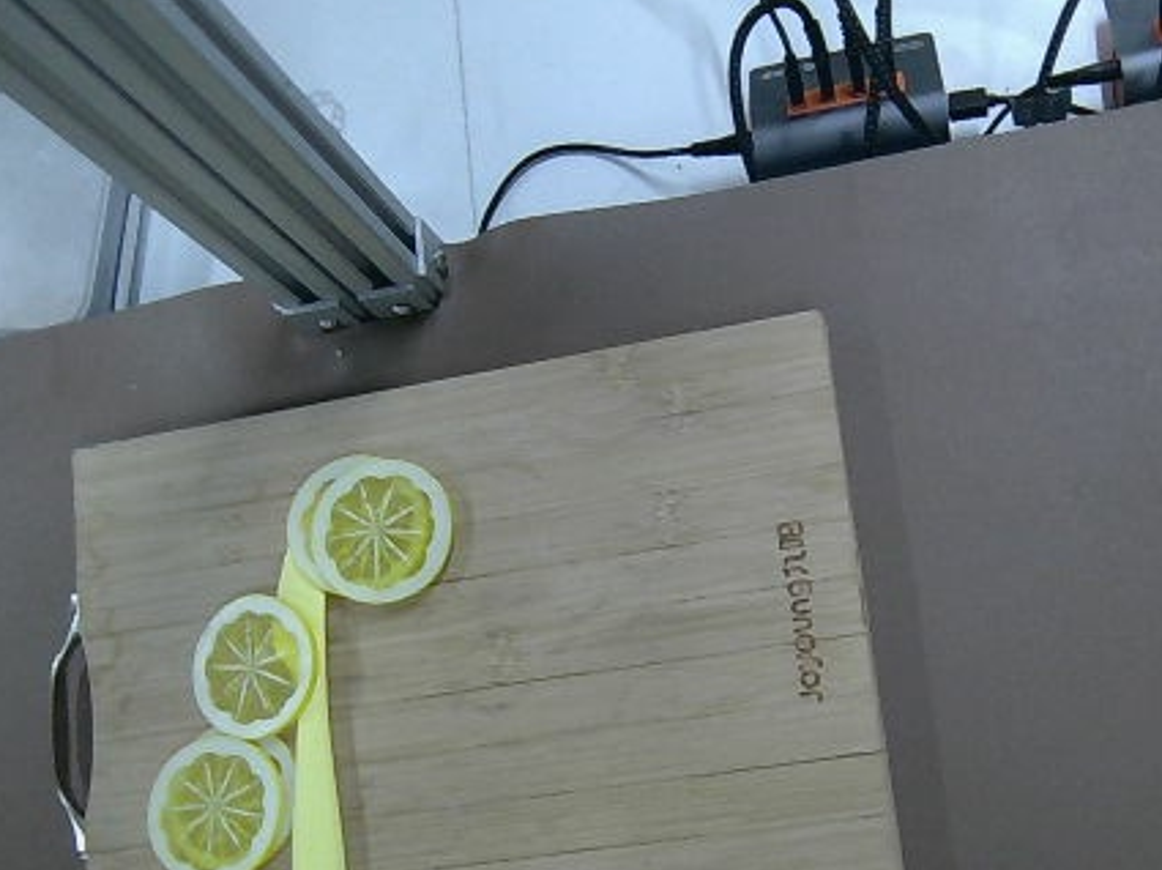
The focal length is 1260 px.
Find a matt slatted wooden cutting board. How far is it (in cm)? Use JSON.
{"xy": [608, 756], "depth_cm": 48.5}
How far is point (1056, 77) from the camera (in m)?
0.58
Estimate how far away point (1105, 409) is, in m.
0.49
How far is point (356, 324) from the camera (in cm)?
54.5
